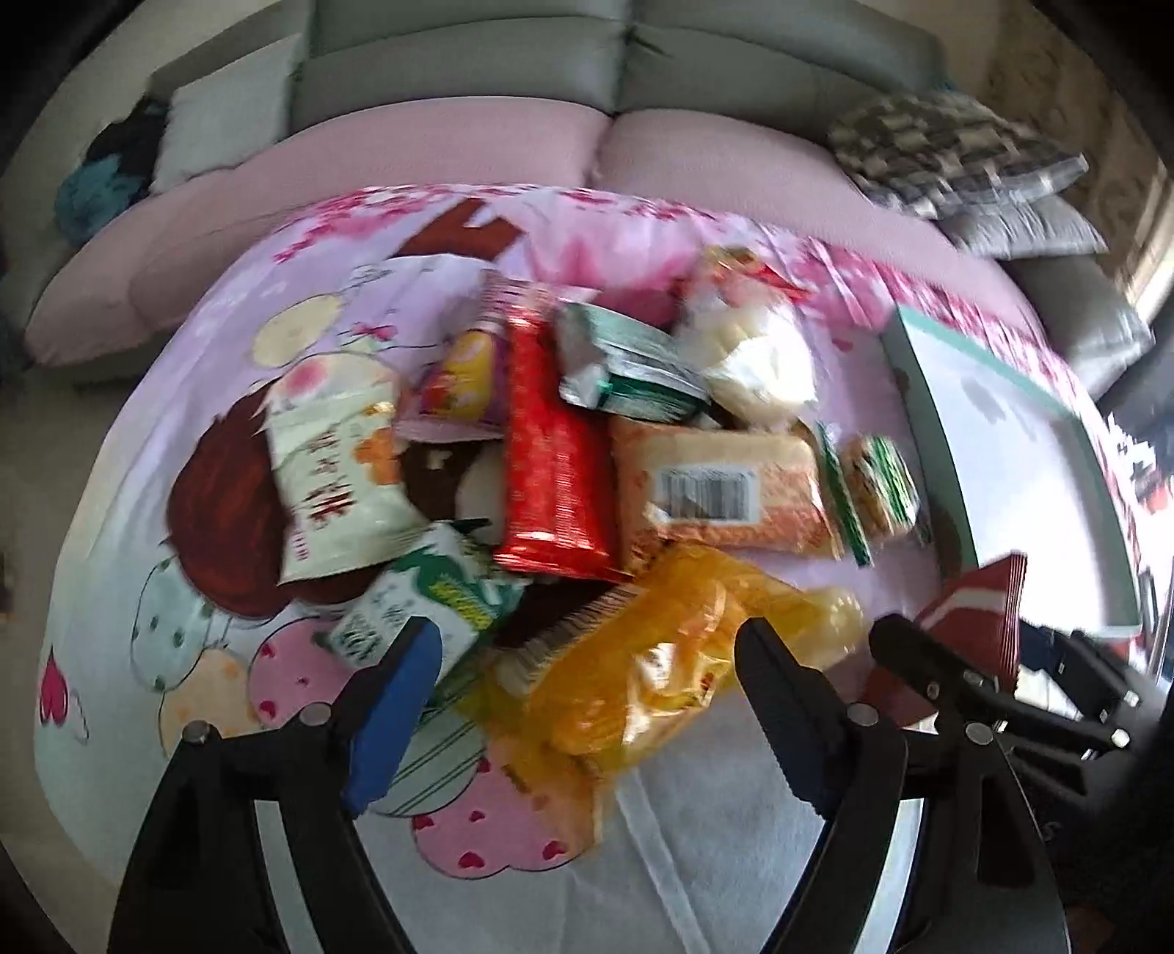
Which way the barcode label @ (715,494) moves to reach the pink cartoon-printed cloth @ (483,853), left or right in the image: left.
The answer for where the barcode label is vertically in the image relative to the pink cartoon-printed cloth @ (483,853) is up.
